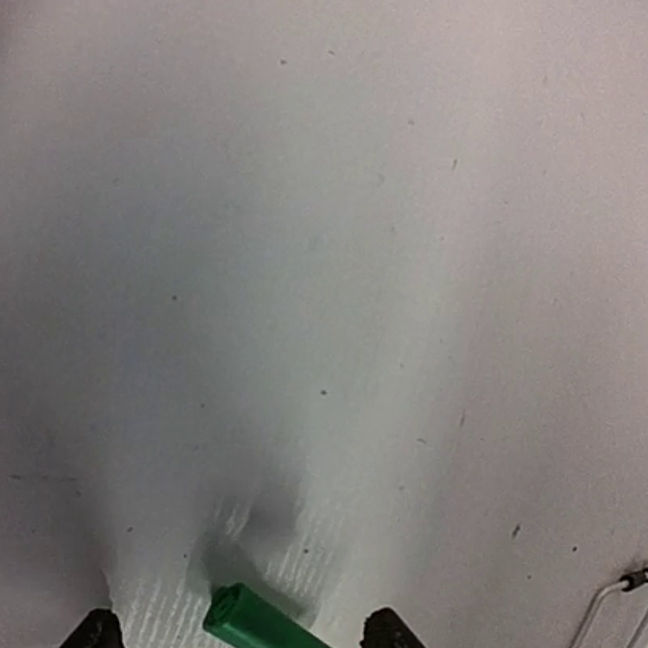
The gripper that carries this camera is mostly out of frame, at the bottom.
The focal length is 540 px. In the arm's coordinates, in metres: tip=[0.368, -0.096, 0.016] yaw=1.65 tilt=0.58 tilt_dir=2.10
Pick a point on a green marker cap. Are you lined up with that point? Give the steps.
Green marker cap: pixel (242, 620)
Going straight down, the gripper lands at: (239, 618)
Error right in the picture ≈ 0.000 m
Error up in the picture ≈ 0.000 m
Picture right, in the arm's axes = (cos(yaw), sin(yaw)) = (cos(1.65), sin(1.65)) = (-0.079, 0.997)
Picture up, in the arm's axes = (-sin(yaw), cos(yaw)) = (-0.997, -0.079)
Move = error right × picture right + error up × picture up = 0.000 × (-0.079, 0.997) + 0.000 × (-0.997, -0.079) = (0.000, 0.000) m
Target = tip + move = (0.368, -0.096) + (0.000, 0.000) = (0.368, -0.096) m
Distance to move = √(0.000² + 0.000²) = 0.000 m
Lined up (within 0.02 m)? 0.000 < 0.02, so yes
